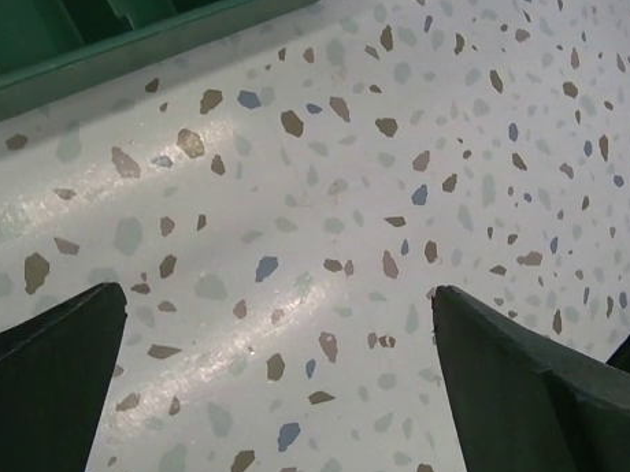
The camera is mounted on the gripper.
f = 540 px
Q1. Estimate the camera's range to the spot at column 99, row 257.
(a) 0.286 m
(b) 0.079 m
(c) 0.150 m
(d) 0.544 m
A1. (a) 0.286 m

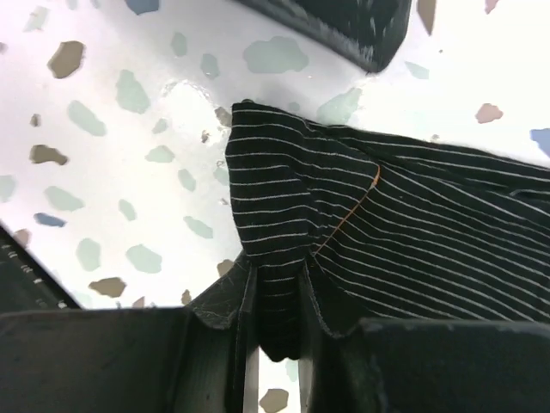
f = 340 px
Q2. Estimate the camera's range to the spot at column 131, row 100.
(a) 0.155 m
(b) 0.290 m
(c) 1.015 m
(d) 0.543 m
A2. (a) 0.155 m

